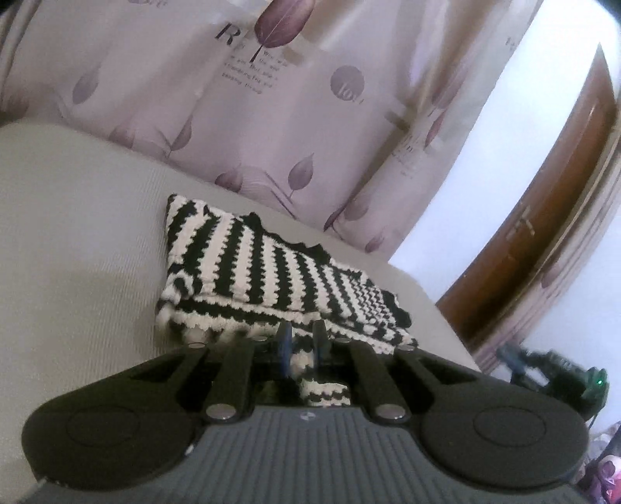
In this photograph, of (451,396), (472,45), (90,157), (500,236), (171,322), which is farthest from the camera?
(500,236)

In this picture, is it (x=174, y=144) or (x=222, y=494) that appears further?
(x=174, y=144)

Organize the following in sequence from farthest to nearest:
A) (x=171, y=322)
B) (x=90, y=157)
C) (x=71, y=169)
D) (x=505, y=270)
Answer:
(x=505, y=270) > (x=90, y=157) > (x=71, y=169) > (x=171, y=322)

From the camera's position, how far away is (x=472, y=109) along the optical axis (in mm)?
595

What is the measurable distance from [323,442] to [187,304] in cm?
26.9

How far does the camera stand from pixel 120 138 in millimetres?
462

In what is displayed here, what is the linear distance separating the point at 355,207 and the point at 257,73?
39.2 centimetres

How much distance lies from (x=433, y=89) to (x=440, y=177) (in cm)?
25.7

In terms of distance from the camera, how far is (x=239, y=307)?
0.33 meters

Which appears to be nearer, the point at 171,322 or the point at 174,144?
the point at 171,322

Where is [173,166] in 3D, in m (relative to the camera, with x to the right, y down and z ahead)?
(-0.272, -0.193, 0.527)

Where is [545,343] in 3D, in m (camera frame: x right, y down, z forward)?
(1.359, 0.470, 1.181)

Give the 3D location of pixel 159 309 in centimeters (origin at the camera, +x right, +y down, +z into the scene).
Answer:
(-14.3, 4.7, 25.3)

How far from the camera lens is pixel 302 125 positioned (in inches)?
22.05

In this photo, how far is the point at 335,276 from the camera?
1.697ft

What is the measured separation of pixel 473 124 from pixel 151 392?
0.85 m

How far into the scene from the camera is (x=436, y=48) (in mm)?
473

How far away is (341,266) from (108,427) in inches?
22.06

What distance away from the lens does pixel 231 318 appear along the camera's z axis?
311 mm

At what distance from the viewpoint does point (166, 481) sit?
36 mm

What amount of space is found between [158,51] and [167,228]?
36.7cm

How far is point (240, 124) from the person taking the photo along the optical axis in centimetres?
51.2

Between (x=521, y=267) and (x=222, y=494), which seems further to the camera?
(x=521, y=267)
